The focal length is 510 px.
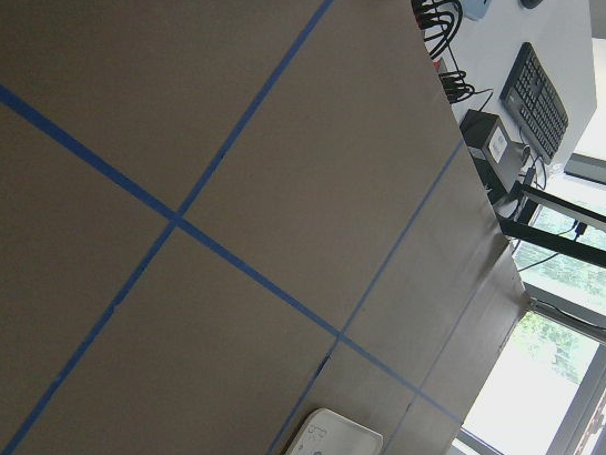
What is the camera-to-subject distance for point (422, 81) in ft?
2.440

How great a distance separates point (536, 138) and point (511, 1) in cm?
42.5

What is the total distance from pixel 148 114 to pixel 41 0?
121 millimetres

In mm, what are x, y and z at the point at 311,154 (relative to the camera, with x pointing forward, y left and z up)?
(634, -10, 90)

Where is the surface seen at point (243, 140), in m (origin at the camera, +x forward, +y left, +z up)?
(0.552, 0.063, 0.093)

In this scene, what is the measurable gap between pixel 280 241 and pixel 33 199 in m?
0.296

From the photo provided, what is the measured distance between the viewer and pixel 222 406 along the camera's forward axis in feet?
2.226

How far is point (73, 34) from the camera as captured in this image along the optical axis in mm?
401

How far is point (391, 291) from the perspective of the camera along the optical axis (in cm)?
88.6

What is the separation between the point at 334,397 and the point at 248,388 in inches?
8.85

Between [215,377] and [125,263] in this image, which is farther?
[215,377]

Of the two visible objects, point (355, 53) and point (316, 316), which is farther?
point (316, 316)

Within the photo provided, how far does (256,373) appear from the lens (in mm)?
705

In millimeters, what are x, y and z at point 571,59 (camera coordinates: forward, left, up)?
(1355, -718, 451)

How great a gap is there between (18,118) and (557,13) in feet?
4.043

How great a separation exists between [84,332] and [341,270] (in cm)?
37.5

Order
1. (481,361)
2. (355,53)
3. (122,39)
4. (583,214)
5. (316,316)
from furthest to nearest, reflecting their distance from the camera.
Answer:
(481,361)
(583,214)
(316,316)
(355,53)
(122,39)

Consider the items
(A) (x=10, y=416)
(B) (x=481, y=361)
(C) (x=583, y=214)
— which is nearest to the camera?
(A) (x=10, y=416)

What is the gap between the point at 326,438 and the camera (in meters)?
0.896

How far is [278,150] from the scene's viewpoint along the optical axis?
0.591 meters

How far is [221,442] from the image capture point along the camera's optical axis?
0.702m

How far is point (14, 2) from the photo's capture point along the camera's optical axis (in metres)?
0.367

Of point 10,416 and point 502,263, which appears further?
point 502,263
